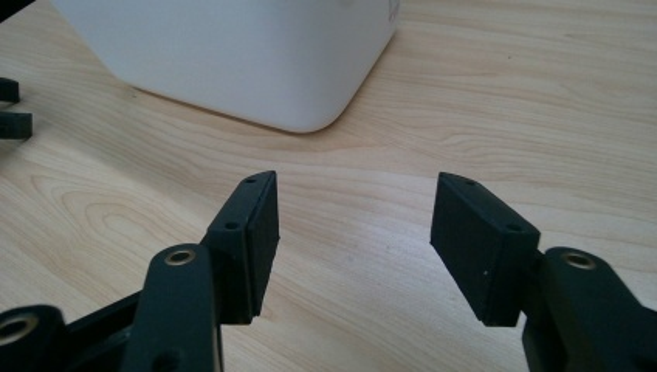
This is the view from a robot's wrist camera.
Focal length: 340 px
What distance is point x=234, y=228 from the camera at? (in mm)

75 millimeters.

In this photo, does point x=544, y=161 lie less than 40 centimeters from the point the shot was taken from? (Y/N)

Y.

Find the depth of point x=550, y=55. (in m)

0.26 meters.

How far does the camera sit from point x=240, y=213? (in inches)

3 inches.

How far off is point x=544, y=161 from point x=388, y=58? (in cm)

15 centimeters.

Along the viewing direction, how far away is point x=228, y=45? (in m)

0.20 meters.

